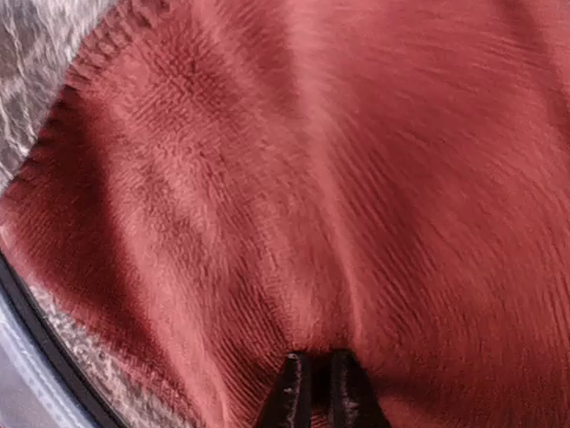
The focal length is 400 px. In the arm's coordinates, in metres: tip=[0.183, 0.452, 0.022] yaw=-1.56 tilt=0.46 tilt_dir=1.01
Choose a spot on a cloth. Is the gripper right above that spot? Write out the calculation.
Cloth: pixel (365, 138)
Going straight down, the gripper lands at: (320, 368)
Offset right in the image ~ 0.011 m
Offset up in the image ~ 0.059 m
Image right, in the arm's axes = (cos(yaw), sin(yaw)) = (cos(-1.56), sin(-1.56)) = (0.011, -1.000)
Image up, in the arm's axes = (-sin(yaw), cos(yaw)) = (1.000, 0.011)
Move = offset right * image right + offset up * image up = 0.011 * (0.011, -1.000) + 0.059 * (1.000, 0.011) = (0.059, -0.010) m
Target = tip + move = (0.183, 0.452) + (0.059, -0.010) = (0.242, 0.442) m
Length of the move = sqrt(0.059**2 + (-0.010)**2) = 0.060 m
Lined up (within 0.02 m)? 0.060 >= 0.02, so no
